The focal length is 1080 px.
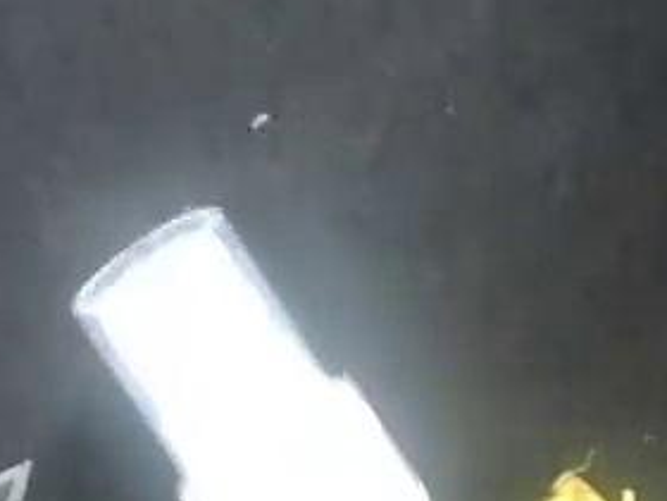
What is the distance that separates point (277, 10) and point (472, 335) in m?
0.044

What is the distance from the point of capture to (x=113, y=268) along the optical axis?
11.8 centimetres

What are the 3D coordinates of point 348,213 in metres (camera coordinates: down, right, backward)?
(-0.004, 0.002, -0.123)

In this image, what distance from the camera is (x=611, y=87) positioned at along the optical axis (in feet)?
0.409

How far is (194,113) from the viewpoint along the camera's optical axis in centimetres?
11.7

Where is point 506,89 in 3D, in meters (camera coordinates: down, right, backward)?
(-0.017, 0.018, -0.122)

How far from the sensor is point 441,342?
13.0 centimetres

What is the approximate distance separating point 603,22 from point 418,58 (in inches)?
0.77

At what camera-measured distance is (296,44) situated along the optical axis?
11.7 centimetres

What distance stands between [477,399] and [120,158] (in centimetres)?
5.1

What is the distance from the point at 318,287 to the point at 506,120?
0.088 feet

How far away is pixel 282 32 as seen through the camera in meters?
0.116

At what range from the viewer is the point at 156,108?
0.116m

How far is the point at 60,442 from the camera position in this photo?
12.5cm

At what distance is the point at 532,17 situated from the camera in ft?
0.396

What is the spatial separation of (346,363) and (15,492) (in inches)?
1.64

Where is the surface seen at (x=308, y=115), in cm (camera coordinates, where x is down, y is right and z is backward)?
(-1.4, -0.3, -11.9)
